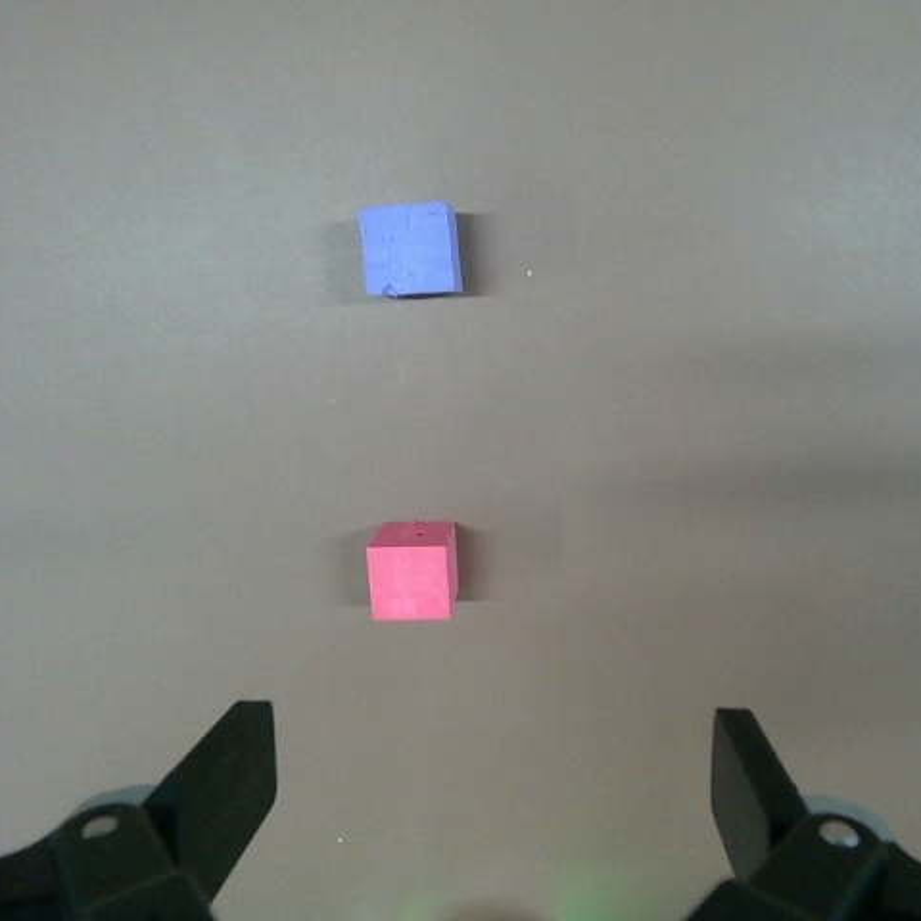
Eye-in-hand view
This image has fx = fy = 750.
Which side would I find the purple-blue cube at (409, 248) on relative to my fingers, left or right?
left
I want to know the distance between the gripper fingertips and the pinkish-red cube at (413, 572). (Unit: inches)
approximately 15.9in
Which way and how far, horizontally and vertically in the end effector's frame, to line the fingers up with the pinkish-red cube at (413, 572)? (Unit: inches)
3.4in to the left, 2.0in down
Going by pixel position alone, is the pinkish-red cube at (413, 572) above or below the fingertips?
above
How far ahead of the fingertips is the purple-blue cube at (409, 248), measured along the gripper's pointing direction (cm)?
approximately 36.0cm
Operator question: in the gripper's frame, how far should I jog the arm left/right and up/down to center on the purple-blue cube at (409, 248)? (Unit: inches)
3.2in to the left, 7.2in up
